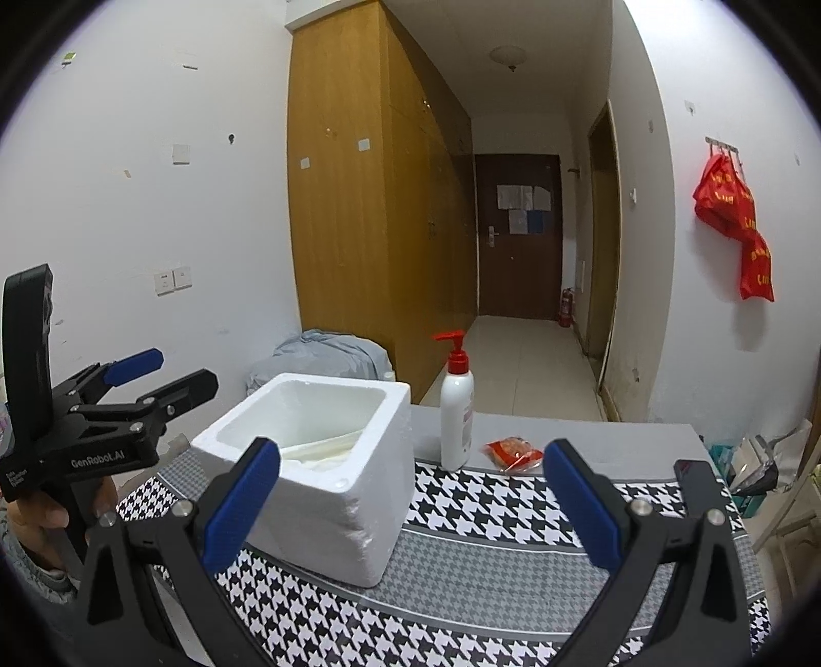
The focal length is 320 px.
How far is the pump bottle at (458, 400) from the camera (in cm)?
42.4
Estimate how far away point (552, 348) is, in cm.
282.9
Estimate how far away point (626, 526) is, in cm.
5.8
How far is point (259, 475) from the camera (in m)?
0.092
